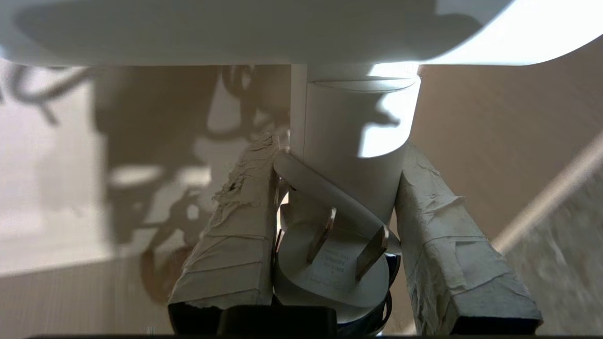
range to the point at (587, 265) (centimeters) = 25
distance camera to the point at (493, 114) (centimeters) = 30
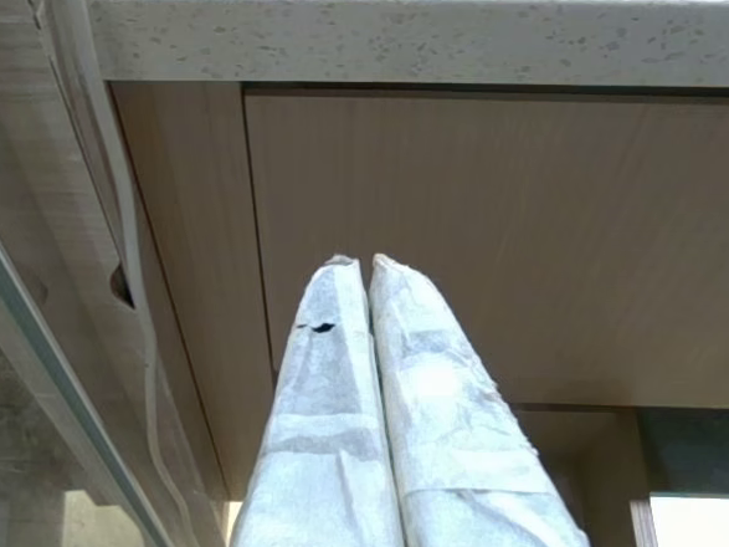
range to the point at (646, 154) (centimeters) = 38
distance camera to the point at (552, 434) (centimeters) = 70
